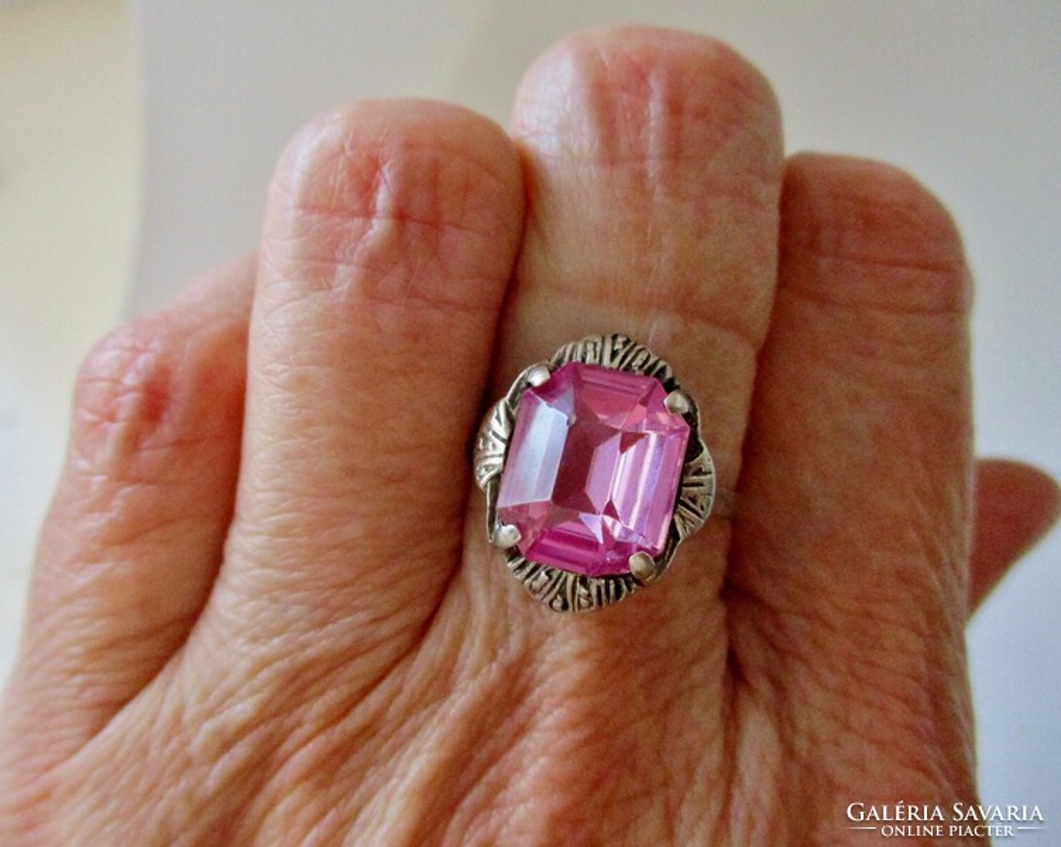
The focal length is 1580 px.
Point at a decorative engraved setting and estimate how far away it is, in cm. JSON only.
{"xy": [684, 504], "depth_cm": 11.4}
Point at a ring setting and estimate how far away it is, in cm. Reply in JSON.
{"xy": [594, 473], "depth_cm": 11.4}
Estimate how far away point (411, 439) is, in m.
0.12
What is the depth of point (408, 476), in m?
0.12
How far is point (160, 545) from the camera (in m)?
0.12
